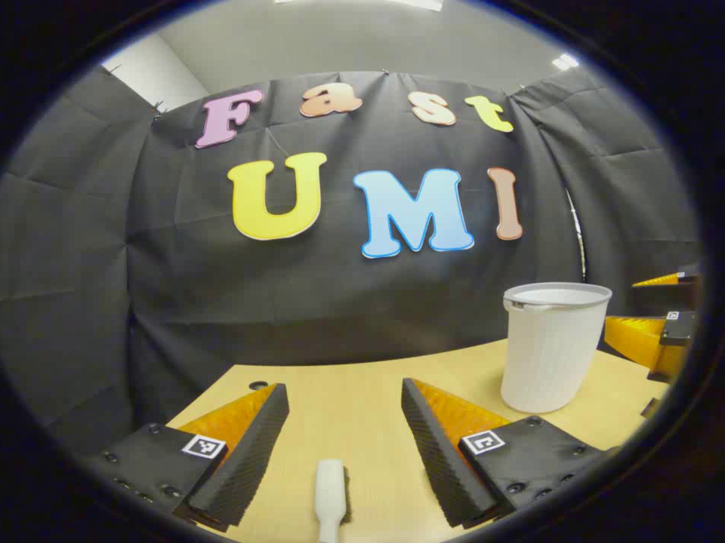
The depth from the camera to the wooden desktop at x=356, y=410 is 0.474 m.
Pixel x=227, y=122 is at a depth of 0.772 m.
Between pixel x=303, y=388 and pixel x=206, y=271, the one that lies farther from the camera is pixel x=206, y=271.
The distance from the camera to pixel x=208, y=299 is 0.703 m.
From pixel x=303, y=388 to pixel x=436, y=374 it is 0.381 m.
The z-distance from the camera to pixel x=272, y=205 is 0.747 m.
